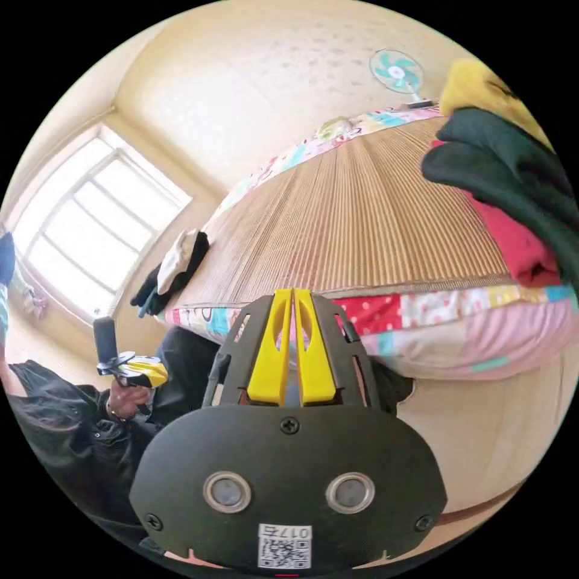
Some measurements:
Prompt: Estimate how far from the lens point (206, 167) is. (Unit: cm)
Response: Around 164.3 cm

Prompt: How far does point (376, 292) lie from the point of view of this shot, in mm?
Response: Around 196 mm

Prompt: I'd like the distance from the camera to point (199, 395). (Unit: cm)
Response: Around 48.0 cm

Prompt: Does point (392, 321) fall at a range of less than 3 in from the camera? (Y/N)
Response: N

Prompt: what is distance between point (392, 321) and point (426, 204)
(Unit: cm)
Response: Around 22.3 cm

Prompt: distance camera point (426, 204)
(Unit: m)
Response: Around 0.210 m

